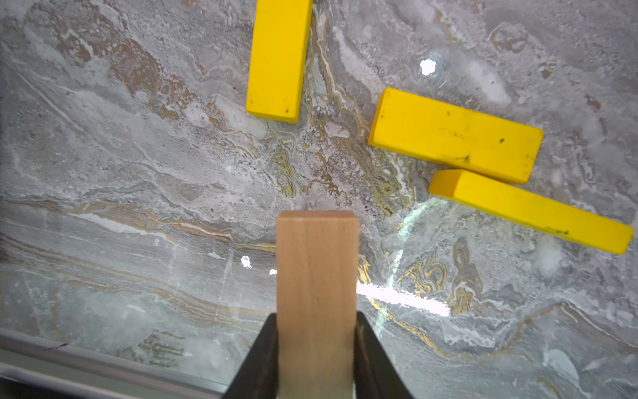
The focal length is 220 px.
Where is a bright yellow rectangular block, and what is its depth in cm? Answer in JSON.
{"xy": [433, 130], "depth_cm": 12.5}
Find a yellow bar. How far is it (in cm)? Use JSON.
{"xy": [282, 17], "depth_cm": 12.5}
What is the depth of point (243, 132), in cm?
14.6
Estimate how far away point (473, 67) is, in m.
0.136
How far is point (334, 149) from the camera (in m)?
0.144
